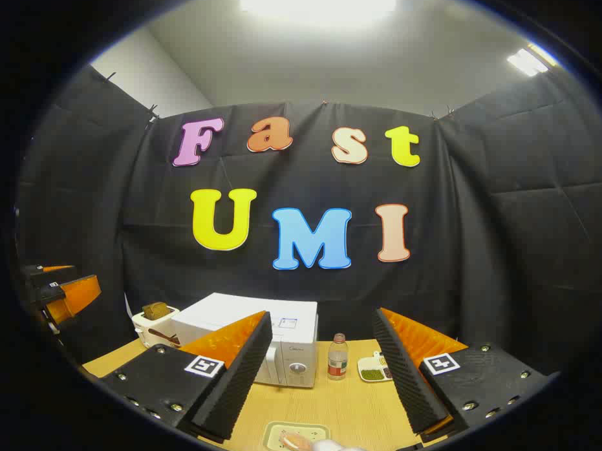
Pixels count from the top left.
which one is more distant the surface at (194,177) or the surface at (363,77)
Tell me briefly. The surface at (363,77) sits farther back.
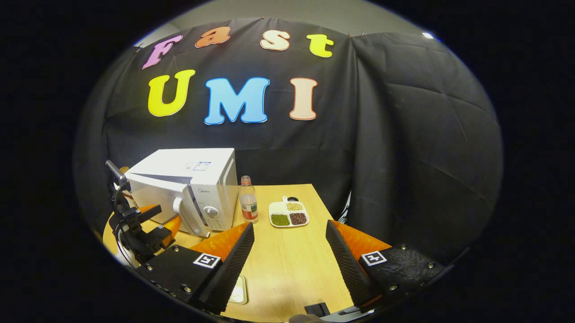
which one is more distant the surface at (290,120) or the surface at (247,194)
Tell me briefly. The surface at (290,120) sits farther back.
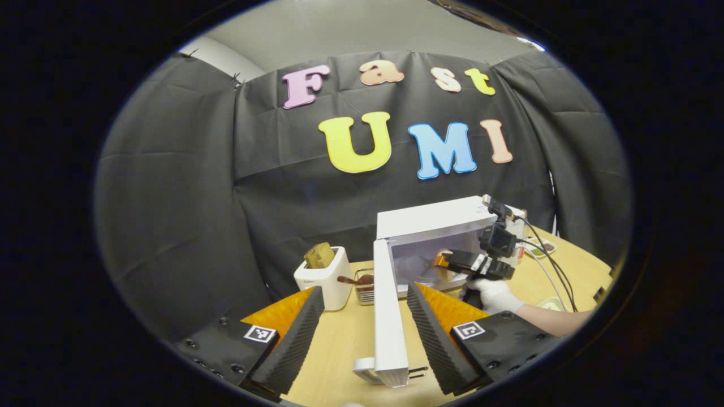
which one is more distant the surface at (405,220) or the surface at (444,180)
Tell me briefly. The surface at (444,180) sits farther back.
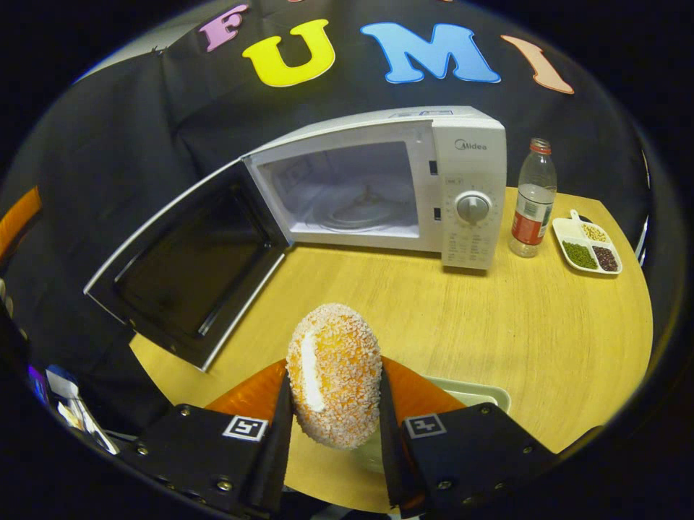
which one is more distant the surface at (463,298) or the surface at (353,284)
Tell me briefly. The surface at (353,284) sits farther back.
